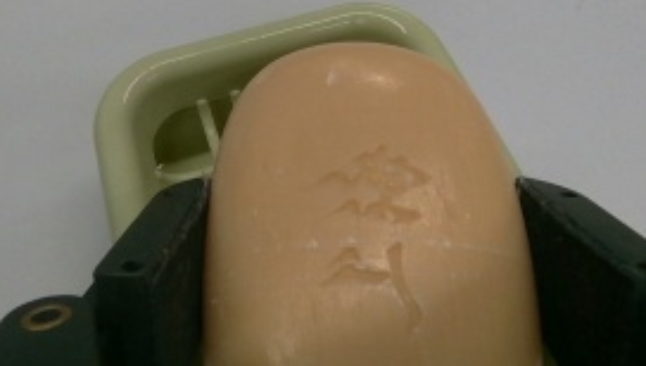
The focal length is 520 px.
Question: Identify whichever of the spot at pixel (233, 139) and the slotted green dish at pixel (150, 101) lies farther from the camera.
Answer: The slotted green dish at pixel (150, 101)

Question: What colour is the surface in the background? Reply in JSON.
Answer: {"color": "light grey"}

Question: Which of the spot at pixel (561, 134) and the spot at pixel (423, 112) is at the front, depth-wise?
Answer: The spot at pixel (423, 112)

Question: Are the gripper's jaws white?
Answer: No, the gripper's jaws are black.

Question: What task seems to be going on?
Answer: Handling a soap bar at its dish

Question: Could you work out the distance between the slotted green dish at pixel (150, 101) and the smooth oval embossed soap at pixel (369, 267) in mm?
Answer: About 74 mm

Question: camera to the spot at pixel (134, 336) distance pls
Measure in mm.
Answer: About 66 mm

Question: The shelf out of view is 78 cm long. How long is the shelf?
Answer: 78 cm

